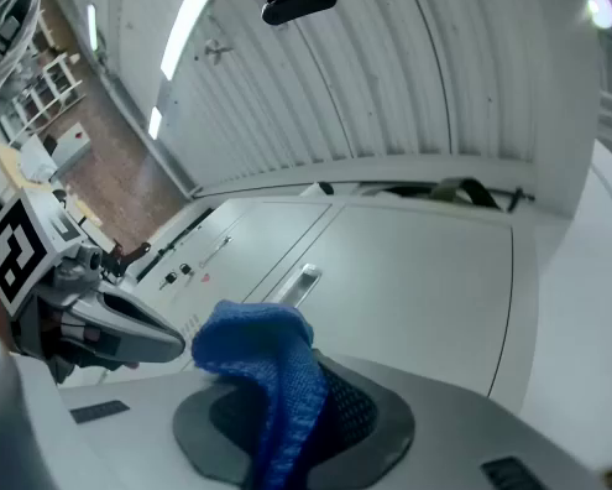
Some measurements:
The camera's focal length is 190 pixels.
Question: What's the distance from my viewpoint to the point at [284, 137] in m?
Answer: I'd say 1.74 metres.

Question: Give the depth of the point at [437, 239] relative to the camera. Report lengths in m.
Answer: 0.20 metres from the camera.

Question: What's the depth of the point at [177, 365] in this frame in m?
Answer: 0.21 metres or so.

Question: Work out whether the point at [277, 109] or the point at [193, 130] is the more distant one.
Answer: It's the point at [193, 130].

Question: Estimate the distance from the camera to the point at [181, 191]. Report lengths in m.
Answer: The depth is 4.10 metres.

